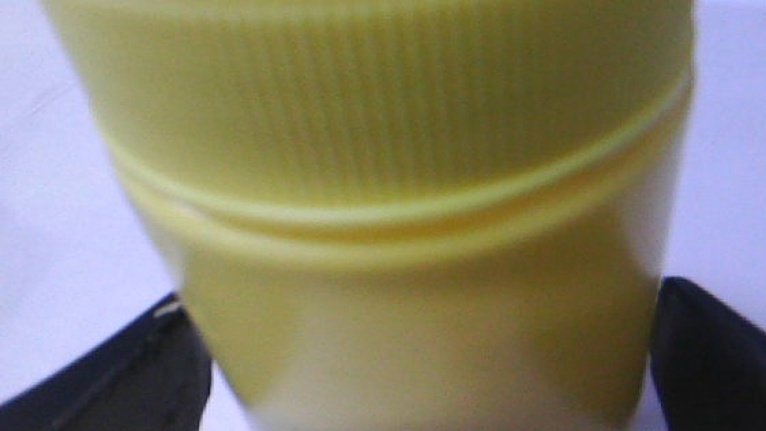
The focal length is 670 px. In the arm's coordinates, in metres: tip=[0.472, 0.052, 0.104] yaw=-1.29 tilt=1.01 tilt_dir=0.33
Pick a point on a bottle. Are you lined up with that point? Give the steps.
Bottle: pixel (386, 68)
Spot straight below the gripper: (462, 393)
Offset right in the image ~ -0.016 m
Offset up in the image ~ 0.074 m
Image right, in the arm's axes = (cos(yaw), sin(yaw)) = (cos(-1.29), sin(-1.29)) = (0.277, -0.961)
Image up, in the arm's axes = (-sin(yaw), cos(yaw)) = (0.961, 0.277)
Move = offset right * image right + offset up * image up = -0.016 * (0.277, -0.961) + 0.074 * (0.961, 0.277) = (0.067, 0.036) m
Target = tip + move = (0.472, 0.052) + (0.067, 0.036) = (0.539, 0.088) m
Distance to move = sqrt(0.067**2 + 0.036**2) = 0.076 m
Lined up (within 0.02 m)? 0.076 >= 0.02, so no
